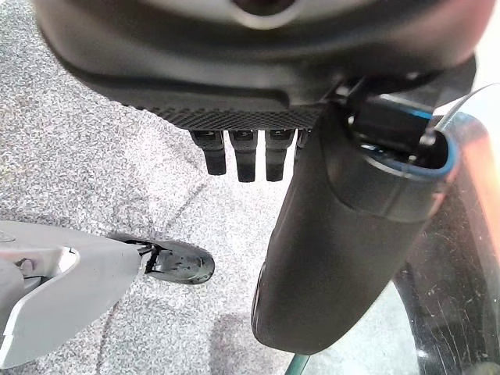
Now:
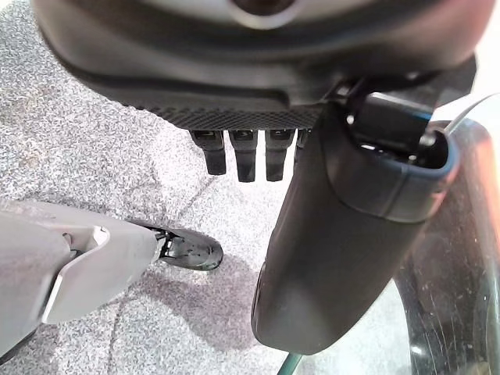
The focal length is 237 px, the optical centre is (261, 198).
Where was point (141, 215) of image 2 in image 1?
[126, 228]
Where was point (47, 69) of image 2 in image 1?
[25, 81]
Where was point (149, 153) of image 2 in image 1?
[134, 163]
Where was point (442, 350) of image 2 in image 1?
[456, 361]
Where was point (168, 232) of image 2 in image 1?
[154, 245]
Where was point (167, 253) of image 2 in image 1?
[154, 268]
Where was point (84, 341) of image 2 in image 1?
[68, 366]
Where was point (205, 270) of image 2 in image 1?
[196, 284]
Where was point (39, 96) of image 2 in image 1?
[16, 108]
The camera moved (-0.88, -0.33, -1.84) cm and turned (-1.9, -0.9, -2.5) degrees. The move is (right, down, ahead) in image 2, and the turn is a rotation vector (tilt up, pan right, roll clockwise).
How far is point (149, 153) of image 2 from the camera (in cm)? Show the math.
Match in image 1: (134, 163)
Lens distortion: small
Without the rotation = (134, 163) rotated by (1.9, 0.9, 2.5) degrees = (140, 150)
Disparity in x = 140 − 149 = -9 px, too small to triangulate
Depth by eye ≈ 46.3 cm
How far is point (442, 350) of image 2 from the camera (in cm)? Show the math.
Match in image 1: (456, 361)
Lens distortion: small
Without the rotation = (456, 361) rotated by (1.9, 0.9, 2.5) degrees = (451, 360)
Disparity in y = 360 − 350 = 10 px
Pixels from centre = 360 − 198 = 162 px
Depth = (focal length × move down − pixels from centre × move ahead) / disparity = (237 × (-0.33) − 162 × (-1.84)) / 10 = (-78.21 − (-298.08)) / 10 = 219.87 / 10 = 22.0 cm
